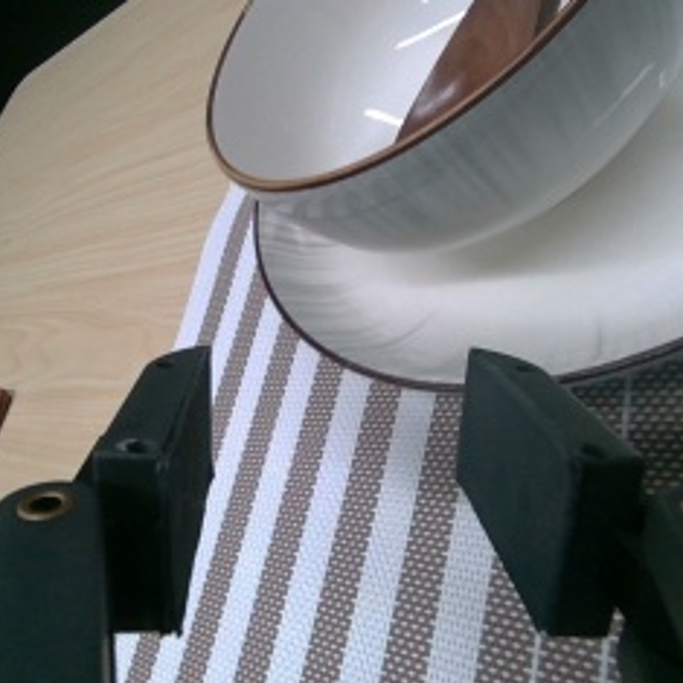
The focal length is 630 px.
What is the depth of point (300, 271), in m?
0.19
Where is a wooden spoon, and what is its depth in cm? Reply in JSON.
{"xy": [483, 42], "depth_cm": 15.0}
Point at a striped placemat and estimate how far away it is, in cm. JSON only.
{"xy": [356, 603], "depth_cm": 16.0}
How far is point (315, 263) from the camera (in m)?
0.20
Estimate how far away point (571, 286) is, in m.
0.15
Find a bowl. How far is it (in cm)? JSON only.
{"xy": [324, 65], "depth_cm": 18.0}
